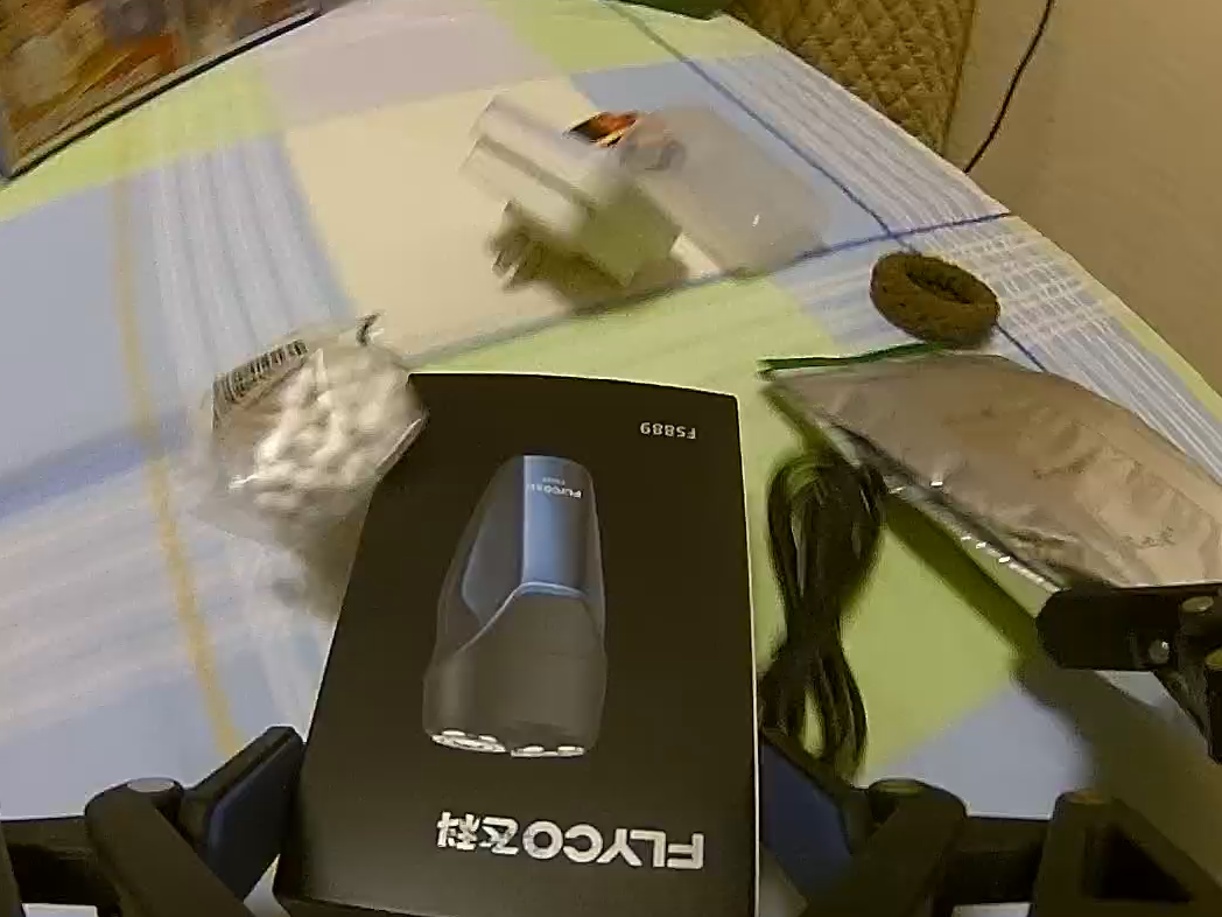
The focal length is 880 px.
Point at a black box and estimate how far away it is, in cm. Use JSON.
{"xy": [528, 770], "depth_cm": 13.3}
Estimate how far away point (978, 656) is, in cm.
21.4
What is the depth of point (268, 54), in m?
0.419
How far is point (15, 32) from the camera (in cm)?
29.7
